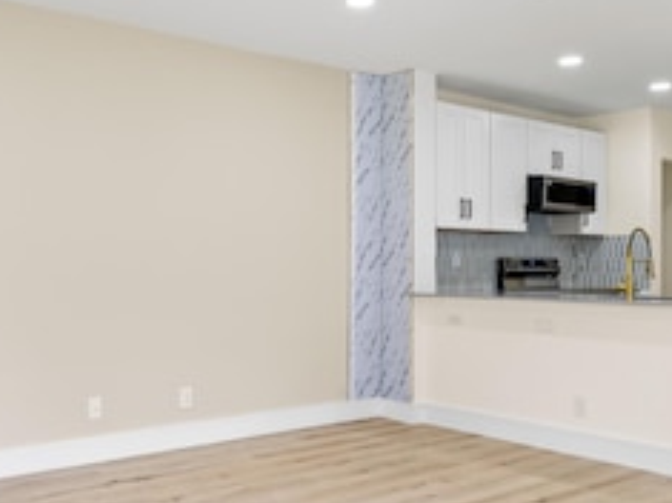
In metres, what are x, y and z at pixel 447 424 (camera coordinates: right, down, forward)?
(0.78, 1.24, 5.62)

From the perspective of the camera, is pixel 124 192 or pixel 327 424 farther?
pixel 327 424

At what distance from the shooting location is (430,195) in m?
5.95

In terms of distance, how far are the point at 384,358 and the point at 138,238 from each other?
7.06 ft

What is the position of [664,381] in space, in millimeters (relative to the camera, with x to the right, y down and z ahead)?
(1804, 722, 4385)

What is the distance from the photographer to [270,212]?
5.39 m

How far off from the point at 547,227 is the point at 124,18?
423 cm

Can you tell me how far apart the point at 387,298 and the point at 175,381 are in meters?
1.80

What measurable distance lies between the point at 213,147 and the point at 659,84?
353cm

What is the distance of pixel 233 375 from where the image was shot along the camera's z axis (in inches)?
203

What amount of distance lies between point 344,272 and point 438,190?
96 cm

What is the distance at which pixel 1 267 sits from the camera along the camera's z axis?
420 centimetres

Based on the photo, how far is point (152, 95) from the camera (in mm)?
4822

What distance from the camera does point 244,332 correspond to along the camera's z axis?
5.22 metres

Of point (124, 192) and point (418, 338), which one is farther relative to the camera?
point (418, 338)

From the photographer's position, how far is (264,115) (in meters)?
5.37

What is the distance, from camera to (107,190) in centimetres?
461

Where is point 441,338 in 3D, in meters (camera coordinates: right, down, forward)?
(0.76, 0.64, 5.73)

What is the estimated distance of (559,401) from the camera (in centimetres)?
492

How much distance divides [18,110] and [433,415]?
135 inches
